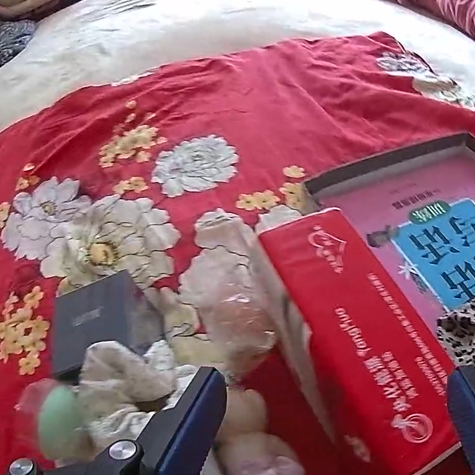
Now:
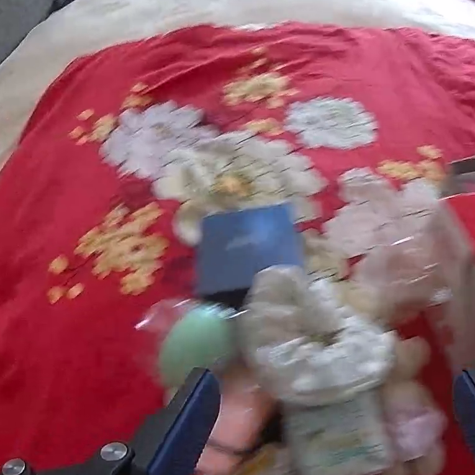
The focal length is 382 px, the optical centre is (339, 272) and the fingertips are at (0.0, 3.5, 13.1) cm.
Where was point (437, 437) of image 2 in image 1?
out of view
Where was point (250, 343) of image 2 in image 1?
[86, 417]
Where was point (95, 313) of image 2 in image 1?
[2, 397]
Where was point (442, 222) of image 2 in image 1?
[260, 260]
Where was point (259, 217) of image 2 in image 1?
[101, 289]
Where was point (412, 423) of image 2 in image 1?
out of view
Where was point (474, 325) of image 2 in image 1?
[305, 370]
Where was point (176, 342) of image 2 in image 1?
[45, 420]
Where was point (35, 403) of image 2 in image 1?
out of view
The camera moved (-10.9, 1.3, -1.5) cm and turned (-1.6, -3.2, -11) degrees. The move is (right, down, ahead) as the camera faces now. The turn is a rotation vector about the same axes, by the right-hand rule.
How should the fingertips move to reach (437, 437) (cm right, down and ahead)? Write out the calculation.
Same point in image 1: out of view, so can't triangulate
Estimated depth ~ 23.9 cm
Right of the camera ~ 6.7 cm
Down from the camera ~ 11.3 cm
Offset = (right, down, depth) - fingertips = (6.7, 11.3, 23.9) - (0.0, 3.5, 13.1) = (6.7, 7.8, 10.8) cm
Between the fingers? no
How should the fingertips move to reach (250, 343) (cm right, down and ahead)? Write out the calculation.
Same point in image 1: (86, 417)
Lens distortion: too large to triangulate
Estimated depth ~ 21.3 cm
Right of the camera ~ -5.1 cm
Down from the camera ~ 4.1 cm
Offset = (right, down, depth) - fingertips = (-5.1, 4.1, 21.3) - (0.0, 3.5, 13.1) = (-5.1, 0.6, 8.2) cm
Between the fingers? no
